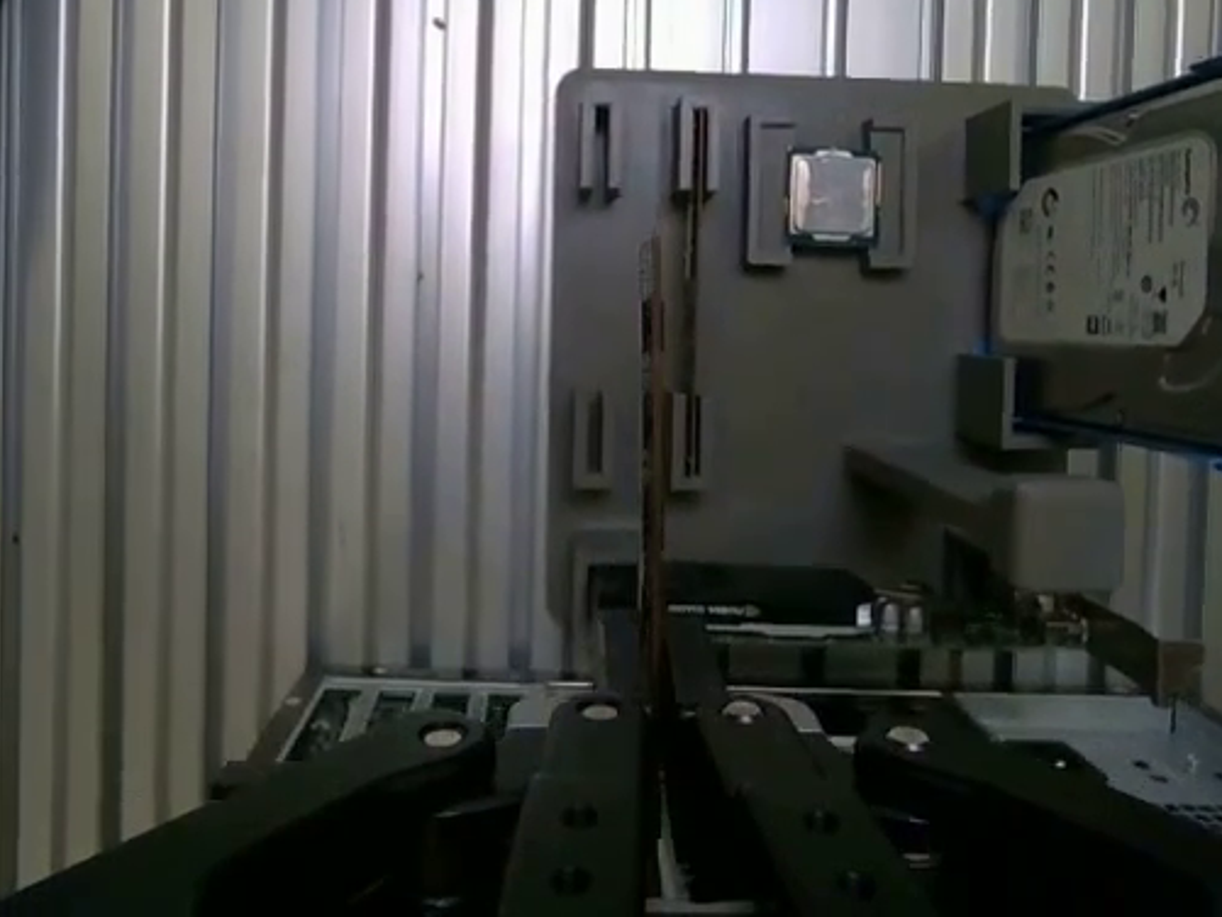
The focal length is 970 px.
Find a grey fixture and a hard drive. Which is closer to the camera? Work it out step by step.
Grey fixture: pixel (774, 381), depth ≈ 37.4 cm
Hard drive: pixel (1128, 269), depth ≈ 29.1 cm
Compare the depths: 29.1 < 37.4
Closer to the camera: hard drive
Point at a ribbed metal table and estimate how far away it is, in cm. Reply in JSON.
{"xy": [289, 359], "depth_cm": 37.4}
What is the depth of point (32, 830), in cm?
37.7
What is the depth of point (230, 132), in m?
0.37
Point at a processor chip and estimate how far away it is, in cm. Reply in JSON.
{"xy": [835, 196], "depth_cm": 36.1}
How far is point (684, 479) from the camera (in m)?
0.35
